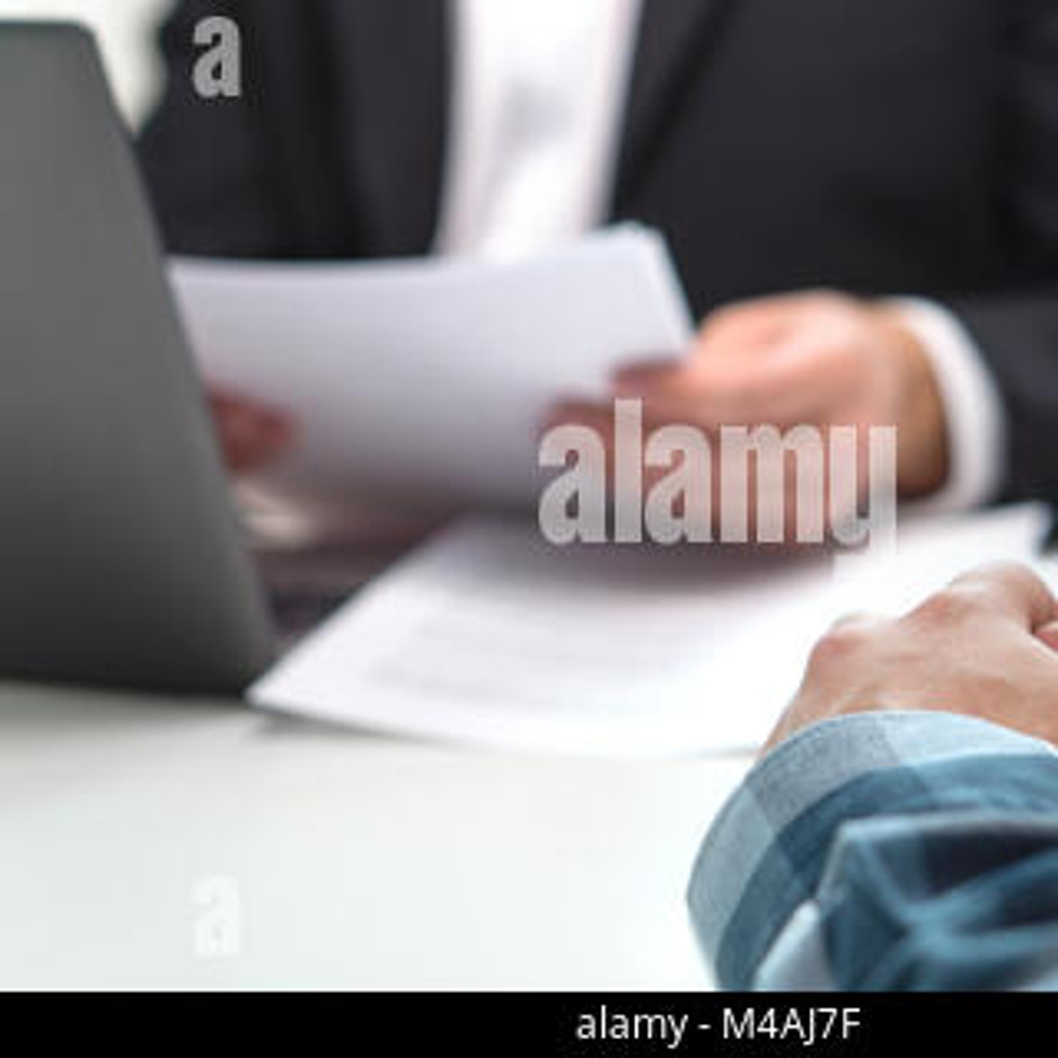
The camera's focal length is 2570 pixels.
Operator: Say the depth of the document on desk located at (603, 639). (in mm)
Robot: Depth: 926 millimetres.
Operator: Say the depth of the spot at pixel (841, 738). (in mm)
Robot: Depth: 626 millimetres.
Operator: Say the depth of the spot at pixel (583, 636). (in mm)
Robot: Depth: 930 millimetres.
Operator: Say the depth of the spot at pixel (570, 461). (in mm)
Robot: Depth: 1004 millimetres.
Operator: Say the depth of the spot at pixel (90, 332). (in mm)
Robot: Depth: 850 millimetres.
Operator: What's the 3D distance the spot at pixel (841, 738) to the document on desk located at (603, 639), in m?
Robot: They're about 0.309 metres apart.
